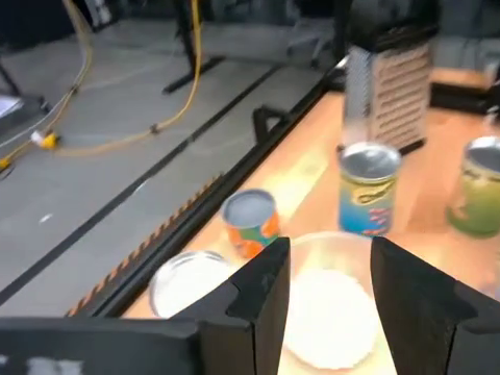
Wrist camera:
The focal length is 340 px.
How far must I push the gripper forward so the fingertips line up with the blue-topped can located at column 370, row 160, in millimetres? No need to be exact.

268 mm.

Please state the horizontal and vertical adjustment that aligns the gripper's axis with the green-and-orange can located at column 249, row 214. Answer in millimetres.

Left: 67 mm and down: 103 mm.

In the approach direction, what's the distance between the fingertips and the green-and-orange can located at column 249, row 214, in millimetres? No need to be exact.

262 mm.

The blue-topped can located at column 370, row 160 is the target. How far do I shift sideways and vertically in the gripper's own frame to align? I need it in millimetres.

Right: 69 mm and down: 41 mm.

